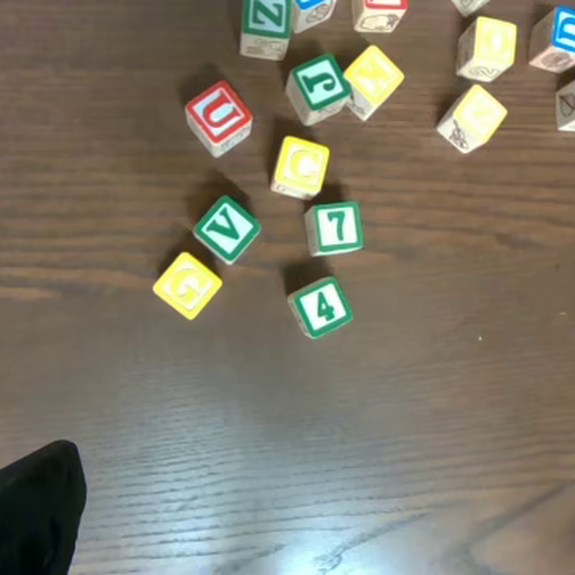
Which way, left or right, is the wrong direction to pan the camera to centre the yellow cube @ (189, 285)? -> right
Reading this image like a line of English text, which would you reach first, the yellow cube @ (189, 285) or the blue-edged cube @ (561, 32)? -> the yellow cube
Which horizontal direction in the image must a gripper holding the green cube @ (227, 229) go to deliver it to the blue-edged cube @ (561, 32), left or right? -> right
